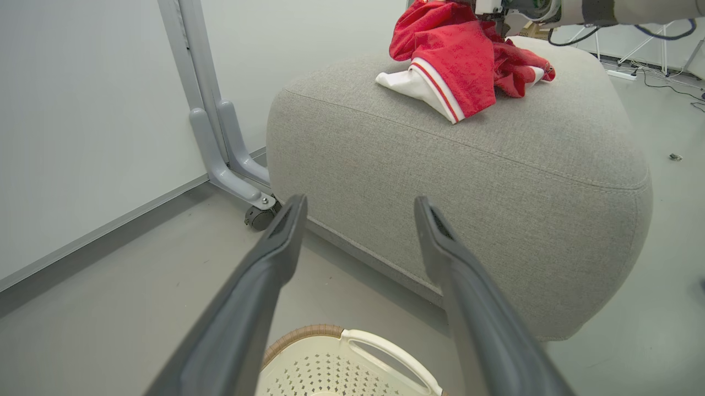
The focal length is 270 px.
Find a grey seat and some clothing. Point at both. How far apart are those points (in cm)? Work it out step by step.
Grey seat: pixel (468, 191), depth: about 30.7 cm
Clothing: pixel (451, 72), depth: about 30.7 cm
Gap across the image: about 13.8 cm
Depth gap = 30.7 - 30.7 = 0.0 cm
Total distance = sqrt(gap across the image^2 + depth gap^2) = sqrt(13.8^2 + 0.0^2) = 13.8 cm
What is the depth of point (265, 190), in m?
0.66
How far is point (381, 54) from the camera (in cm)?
51.2
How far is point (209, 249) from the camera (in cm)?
56.9
